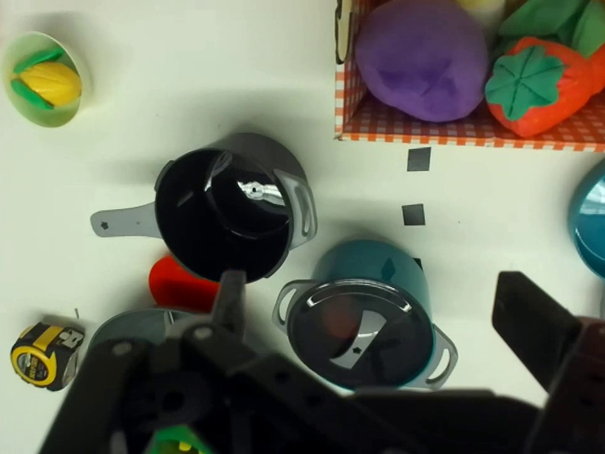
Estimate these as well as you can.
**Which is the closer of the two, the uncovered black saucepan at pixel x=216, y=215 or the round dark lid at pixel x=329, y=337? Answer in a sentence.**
Between the uncovered black saucepan at pixel x=216, y=215 and the round dark lid at pixel x=329, y=337, the lens is nearest to the round dark lid.

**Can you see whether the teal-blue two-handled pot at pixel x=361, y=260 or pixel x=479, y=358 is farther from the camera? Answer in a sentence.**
Checking the teal-blue two-handled pot at pixel x=361, y=260 against pixel x=479, y=358, the farther from the camera turns out to be pixel x=479, y=358.

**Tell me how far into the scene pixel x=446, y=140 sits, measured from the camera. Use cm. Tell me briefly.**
In camera coordinates, pixel x=446, y=140 has a depth of 28.3 cm.

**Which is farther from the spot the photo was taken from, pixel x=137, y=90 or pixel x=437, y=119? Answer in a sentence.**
Depth comparison of pixel x=137, y=90 and pixel x=437, y=119: the farther is pixel x=137, y=90.

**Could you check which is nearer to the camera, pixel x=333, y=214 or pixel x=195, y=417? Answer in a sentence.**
Weighing pixel x=333, y=214 against pixel x=195, y=417 for camera distance, the nearer is pixel x=195, y=417.

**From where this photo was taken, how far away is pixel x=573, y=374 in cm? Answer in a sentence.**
From the viewpoint of this photo, pixel x=573, y=374 is 9.5 cm away.

